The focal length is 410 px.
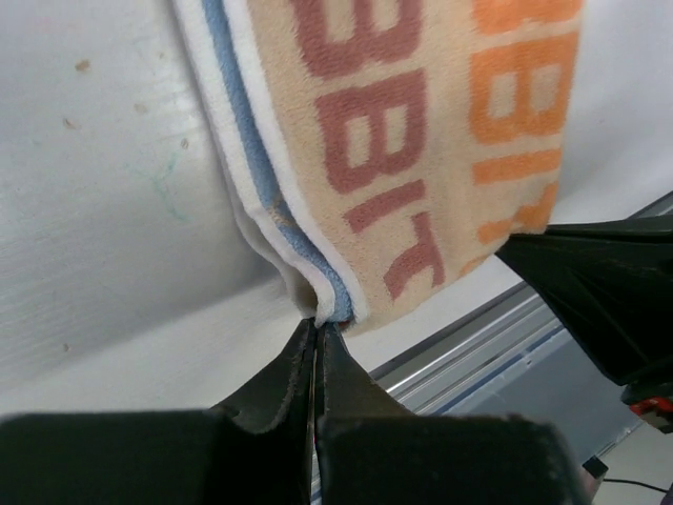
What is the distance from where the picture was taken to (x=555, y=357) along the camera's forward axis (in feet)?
1.193

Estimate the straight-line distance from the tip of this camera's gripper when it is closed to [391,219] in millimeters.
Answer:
47

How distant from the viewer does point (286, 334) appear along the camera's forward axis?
190mm

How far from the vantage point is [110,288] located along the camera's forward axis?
13.7 centimetres

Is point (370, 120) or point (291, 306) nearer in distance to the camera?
point (370, 120)

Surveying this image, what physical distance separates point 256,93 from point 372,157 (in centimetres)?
4.5

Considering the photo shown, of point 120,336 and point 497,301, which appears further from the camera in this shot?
point 497,301

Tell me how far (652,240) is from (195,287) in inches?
6.87

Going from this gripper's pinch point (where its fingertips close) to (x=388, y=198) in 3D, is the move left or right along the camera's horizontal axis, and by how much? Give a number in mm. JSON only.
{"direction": "right", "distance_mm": 25}

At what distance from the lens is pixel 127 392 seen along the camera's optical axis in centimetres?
16.2

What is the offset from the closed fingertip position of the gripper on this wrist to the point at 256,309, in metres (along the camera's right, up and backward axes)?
(-0.029, 0.002, -0.026)

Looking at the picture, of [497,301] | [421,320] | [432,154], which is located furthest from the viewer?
[497,301]

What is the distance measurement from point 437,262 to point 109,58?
13.0 centimetres

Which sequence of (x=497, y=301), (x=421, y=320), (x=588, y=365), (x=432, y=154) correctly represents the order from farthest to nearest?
(x=588, y=365) > (x=497, y=301) > (x=421, y=320) > (x=432, y=154)

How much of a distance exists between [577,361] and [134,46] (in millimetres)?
435

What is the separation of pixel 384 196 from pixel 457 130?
39 mm

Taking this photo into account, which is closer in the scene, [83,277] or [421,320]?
[83,277]

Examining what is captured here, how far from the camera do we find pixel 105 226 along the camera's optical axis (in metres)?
0.127

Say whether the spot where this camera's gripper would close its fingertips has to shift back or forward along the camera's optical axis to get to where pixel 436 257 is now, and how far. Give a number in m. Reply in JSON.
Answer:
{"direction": "forward", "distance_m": 0.020}

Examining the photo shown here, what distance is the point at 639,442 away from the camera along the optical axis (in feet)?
2.405

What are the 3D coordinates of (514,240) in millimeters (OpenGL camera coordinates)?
(79, 7, -189)

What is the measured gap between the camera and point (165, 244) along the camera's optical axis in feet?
0.457

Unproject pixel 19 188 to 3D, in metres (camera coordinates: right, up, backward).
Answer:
(-0.089, 0.018, -0.111)

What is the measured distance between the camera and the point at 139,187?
0.414ft

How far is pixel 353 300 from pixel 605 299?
11.2 cm

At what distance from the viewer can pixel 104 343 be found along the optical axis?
0.146m

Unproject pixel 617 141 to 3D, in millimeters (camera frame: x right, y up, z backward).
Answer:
(170, 71, -251)
